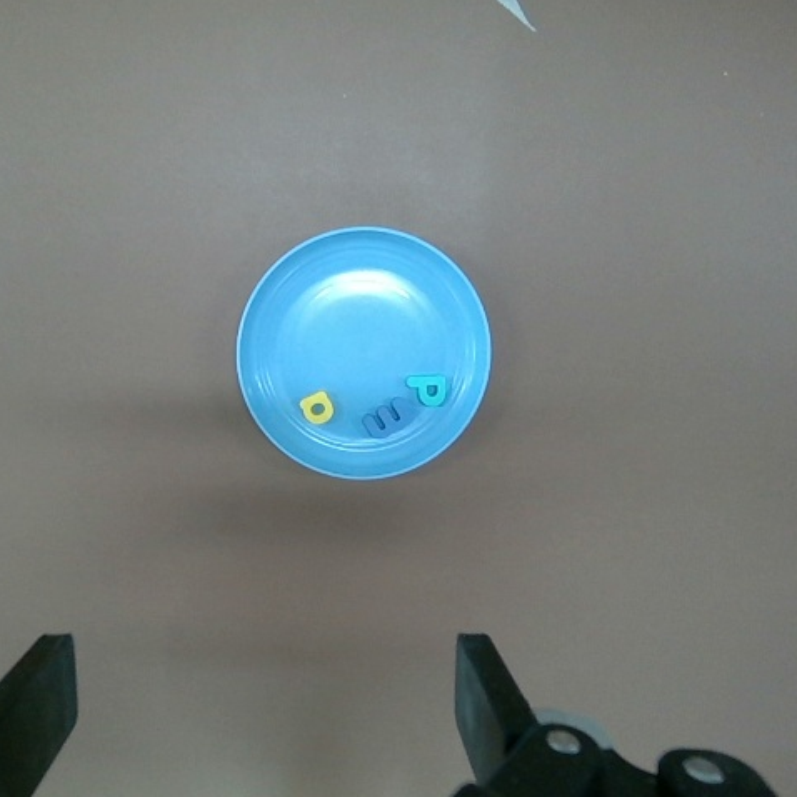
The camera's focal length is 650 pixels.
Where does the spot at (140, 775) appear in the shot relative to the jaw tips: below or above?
The spot at (140, 775) appears below the jaw tips in the shot.

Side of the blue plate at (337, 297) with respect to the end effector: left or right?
Hmm, right.

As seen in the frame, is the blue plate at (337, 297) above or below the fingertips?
The blue plate at (337, 297) appears above the fingertips in the frame.

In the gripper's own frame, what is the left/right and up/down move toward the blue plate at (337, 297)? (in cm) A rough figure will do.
You'd move 3 centimetres to the right and 12 centimetres up.

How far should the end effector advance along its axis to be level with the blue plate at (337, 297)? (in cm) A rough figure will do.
Still 36 centimetres.

